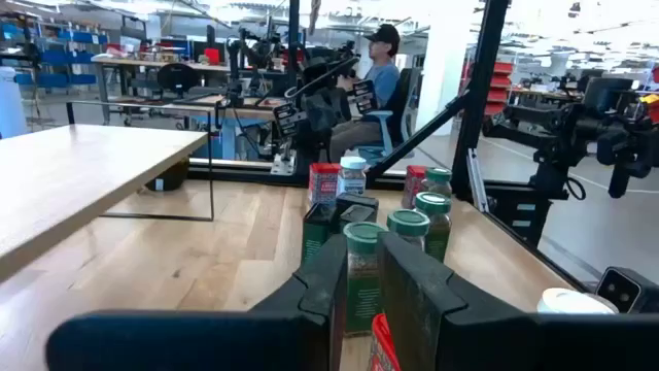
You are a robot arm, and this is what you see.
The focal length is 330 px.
If a finger tracing straight across the picture must touch the white lid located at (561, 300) before the jar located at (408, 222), does it start from the right or left?
1. left
2. right
2
Suppose the jar was accidentally set down in the white lid's spot. To return it, should it go right or left in this view?
1. right
2. left
2
